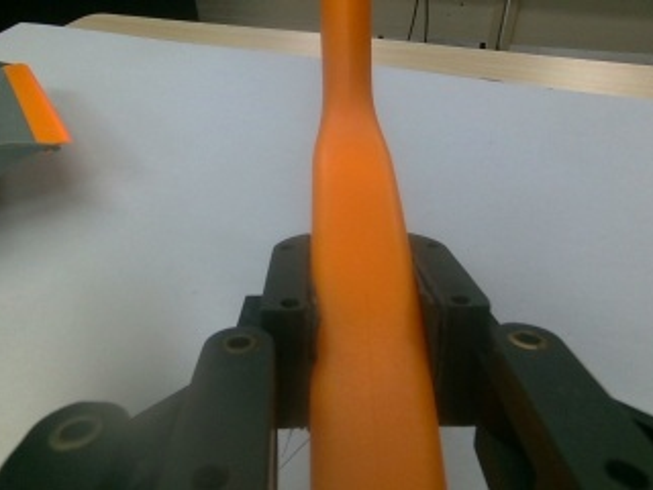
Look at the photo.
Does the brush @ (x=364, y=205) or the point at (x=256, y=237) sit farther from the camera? The point at (x=256, y=237)
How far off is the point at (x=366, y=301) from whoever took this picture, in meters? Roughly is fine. Roughly 0.09 meters
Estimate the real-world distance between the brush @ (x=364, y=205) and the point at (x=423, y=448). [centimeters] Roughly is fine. Roughly 6 centimeters
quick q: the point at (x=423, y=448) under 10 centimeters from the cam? Yep
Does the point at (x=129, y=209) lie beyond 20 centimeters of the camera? Yep
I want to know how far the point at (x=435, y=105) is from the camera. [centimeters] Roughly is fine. Roughly 32 centimeters
